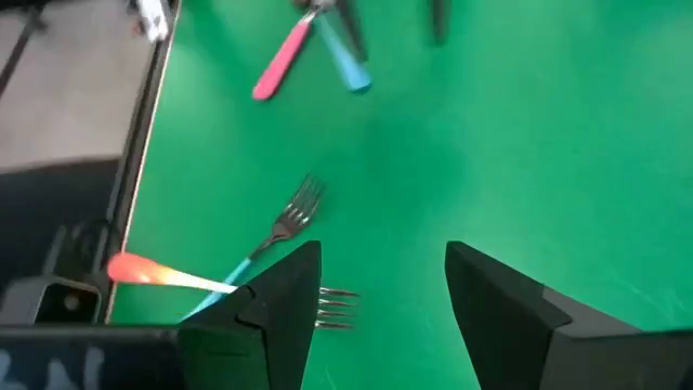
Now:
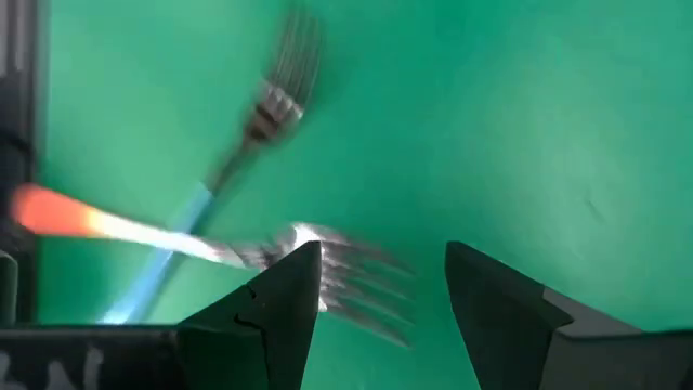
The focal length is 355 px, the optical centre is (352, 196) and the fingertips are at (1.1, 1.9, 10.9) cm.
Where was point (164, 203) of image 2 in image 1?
[218, 265]
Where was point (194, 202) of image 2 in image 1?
[239, 266]
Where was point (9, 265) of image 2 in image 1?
[96, 299]
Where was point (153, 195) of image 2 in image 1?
[211, 261]
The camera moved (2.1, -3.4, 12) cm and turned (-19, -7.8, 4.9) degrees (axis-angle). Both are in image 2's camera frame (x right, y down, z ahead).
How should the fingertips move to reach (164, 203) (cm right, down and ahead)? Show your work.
In image 1: (218, 265)
Lens distortion: small
Without the rotation = (218, 265) rotated by (19, 7.8, -4.9) degrees = (274, 154)
Shift in x = 274 − 164 = 110 px
Pixels from centre = 274 − 352 = -78 px
Depth = (focal length × move right − pixels from centre × move ahead) / shift = (355 × 2.1 − (-78) × 12) / 110 = (745.5 − (-936)) / 110 = 1681.5 / 110 = 15.3 cm
Right of the camera = (x − centre x) × depth / focal length = (164 − 352) × 15.3 / 355 = -8.1 cm
Down from the camera = (y − centre y) × depth / focal length = (203 − 196) × 15.3 / 355 = 0.3 cm
Offset = (right, down, depth) − fingertips = (-8.1, 0.3, 15.3) − (1.1, 1.9, 10.9) = (-9.2, -1.6, 4.4) cm
Would closing now pinch that exact spot? no
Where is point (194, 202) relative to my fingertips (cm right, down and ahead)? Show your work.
In image 1: (239, 266)
Lens distortion: small
Without the rotation = (239, 266) rotated by (19, 7.8, -4.9) degrees = (293, 154)
Shift in x = 293 − 194 = 99 px
Pixels from centre = 293 − 352 = -59 px
Depth = (focal length × move right − pixels from centre × move ahead) / shift = (355 × 2.1 − (-59) × 12) / 99 = (745.5 − (-708)) / 99 = 1453.5 / 99 = 14.7 cm
Right of the camera = (x − centre x) × depth / focal length = (194 − 352) × 14.7 / 355 = -6.5 cm
Down from the camera = (y − centre y) × depth / focal length = (202 − 196) × 14.7 / 355 = 0.2 cm
Offset = (right, down, depth) − fingertips = (-6.5, 0.2, 14.7) − (1.1, 1.9, 10.9) = (-7.6, -1.7, 3.8) cm
Would closing now pinch that exact spot? no
